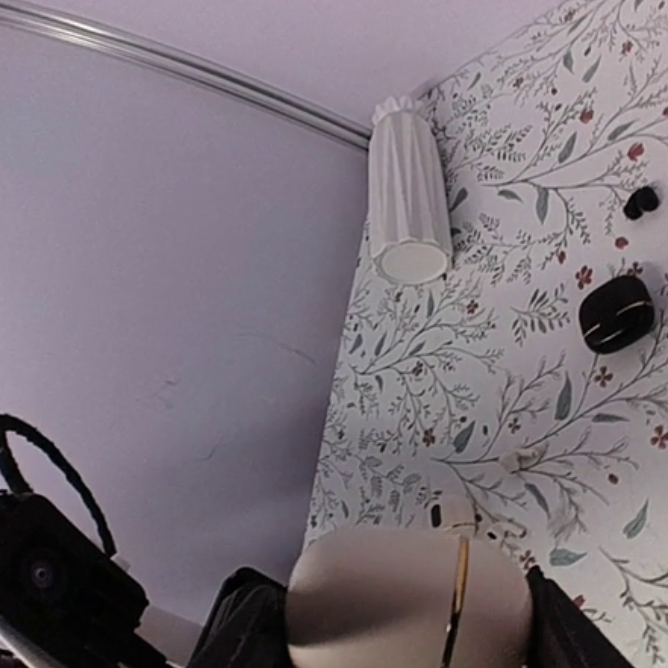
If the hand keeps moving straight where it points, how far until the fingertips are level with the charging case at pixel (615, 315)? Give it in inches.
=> 8.7 inches.
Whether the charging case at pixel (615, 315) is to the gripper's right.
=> Yep.
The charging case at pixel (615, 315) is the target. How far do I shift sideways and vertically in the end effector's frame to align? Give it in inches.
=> Right 5.4 inches, then down 1.0 inches.
